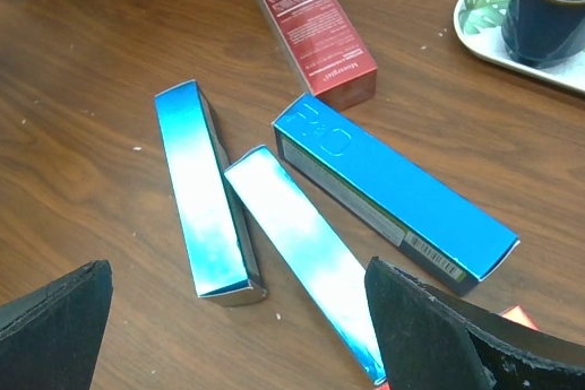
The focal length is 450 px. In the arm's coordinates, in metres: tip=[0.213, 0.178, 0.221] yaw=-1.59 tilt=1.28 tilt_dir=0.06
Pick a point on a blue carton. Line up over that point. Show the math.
Blue carton: pixel (456, 242)
Going straight down, the gripper lands at: (308, 341)
Gap right in the image ≈ 0.105 m
Gap up in the image ≈ 0.053 m
Image right, in the arm's axes = (cos(yaw), sin(yaw)) = (cos(-1.59), sin(-1.59)) = (-0.019, -1.000)
Image up, in the arm's axes = (-sin(yaw), cos(yaw)) = (1.000, -0.019)
Move = gap right × image right + gap up × image up = 0.105 × (-0.019, -1.000) + 0.053 × (1.000, -0.019) = (0.051, -0.106) m
Target = tip + move = (0.213, 0.178) + (0.051, -0.106) = (0.264, 0.072) m
Length of the move = √(0.051² + (-0.106)²) = 0.118 m
Lined up to begin with (within 0.02 m)? 0.118 ≥ 0.02, so no
